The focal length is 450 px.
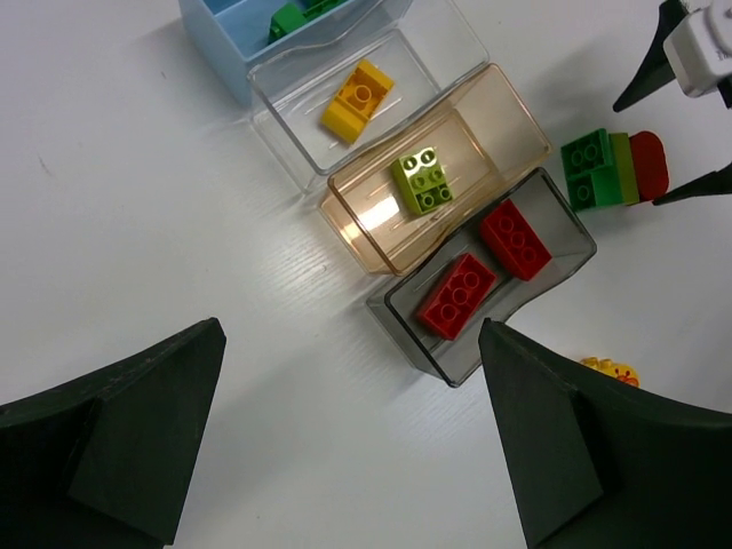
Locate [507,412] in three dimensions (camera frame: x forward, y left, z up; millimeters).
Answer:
(123, -38, -38)

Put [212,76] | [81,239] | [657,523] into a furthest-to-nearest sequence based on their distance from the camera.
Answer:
1. [212,76]
2. [81,239]
3. [657,523]

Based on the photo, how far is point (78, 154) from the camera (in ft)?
1.00

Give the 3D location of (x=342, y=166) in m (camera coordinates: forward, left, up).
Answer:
(0.287, 0.018, 0.069)

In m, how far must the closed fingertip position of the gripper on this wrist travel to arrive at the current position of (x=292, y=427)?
0.21

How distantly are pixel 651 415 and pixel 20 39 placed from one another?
0.41 metres

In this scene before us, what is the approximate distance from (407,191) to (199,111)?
6.57 inches

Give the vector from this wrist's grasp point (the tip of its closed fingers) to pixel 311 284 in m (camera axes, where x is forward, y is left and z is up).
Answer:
(0.193, 0.038, 0.011)

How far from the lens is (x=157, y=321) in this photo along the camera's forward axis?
0.31 meters

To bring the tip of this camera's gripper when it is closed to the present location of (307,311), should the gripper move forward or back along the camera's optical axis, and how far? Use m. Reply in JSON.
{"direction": "forward", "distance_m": 0.191}

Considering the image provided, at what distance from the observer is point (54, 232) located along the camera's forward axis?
0.975 ft

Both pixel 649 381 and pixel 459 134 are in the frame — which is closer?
pixel 459 134

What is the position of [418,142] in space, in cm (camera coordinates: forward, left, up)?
(37.4, -4.0, 11.1)

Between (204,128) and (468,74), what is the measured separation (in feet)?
0.64

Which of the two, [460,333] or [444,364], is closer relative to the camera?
[444,364]

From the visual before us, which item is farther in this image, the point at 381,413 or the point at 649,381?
the point at 649,381

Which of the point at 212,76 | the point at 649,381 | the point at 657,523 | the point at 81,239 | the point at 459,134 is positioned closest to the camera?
the point at 657,523

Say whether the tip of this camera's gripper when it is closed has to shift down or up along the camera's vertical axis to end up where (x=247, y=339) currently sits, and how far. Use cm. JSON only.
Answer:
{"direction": "down", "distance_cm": 2.8}

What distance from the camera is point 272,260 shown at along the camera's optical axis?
1.101 ft

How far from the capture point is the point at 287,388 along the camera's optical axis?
1.089 feet

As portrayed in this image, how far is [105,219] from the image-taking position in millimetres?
306

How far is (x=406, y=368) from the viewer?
35.8cm

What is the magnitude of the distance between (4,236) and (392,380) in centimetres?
28.6

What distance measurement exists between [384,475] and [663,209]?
14.62 inches

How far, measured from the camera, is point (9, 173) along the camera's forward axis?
293 millimetres

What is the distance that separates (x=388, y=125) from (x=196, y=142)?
15.1 centimetres

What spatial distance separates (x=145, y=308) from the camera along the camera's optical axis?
309 mm
